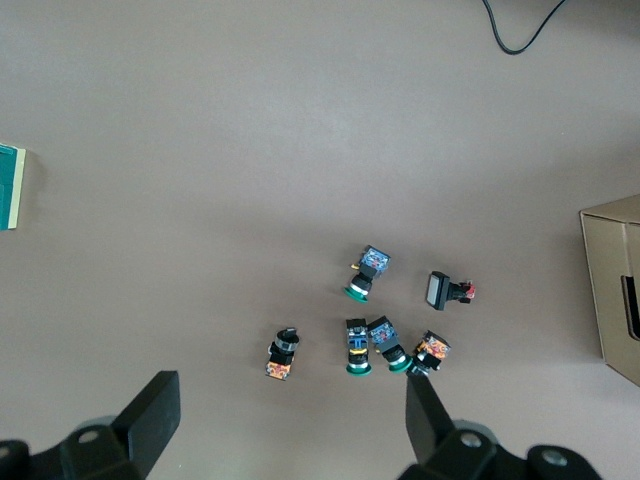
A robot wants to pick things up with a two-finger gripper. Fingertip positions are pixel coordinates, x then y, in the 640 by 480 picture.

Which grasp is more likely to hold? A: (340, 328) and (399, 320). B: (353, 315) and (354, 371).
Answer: A

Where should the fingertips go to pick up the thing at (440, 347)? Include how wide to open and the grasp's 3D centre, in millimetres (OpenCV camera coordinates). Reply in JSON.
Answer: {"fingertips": [[380, 363], [398, 316]], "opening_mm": 80, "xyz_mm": [101, 149, 582]}

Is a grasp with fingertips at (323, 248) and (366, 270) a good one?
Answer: No

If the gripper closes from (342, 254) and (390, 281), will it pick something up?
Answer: Yes

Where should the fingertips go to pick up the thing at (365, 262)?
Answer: [[344, 253], [385, 288]]

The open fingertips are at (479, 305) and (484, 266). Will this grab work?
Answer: No

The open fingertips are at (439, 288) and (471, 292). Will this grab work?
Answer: No

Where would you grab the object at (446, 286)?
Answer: [[423, 286], [476, 289]]

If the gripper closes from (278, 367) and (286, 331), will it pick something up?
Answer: No

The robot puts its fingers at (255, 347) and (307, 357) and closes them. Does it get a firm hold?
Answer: Yes

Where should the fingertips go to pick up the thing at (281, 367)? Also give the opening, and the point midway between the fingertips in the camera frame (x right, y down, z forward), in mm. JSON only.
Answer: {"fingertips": [[264, 344], [299, 356]], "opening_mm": 57, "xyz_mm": [-62, 165, 589]}

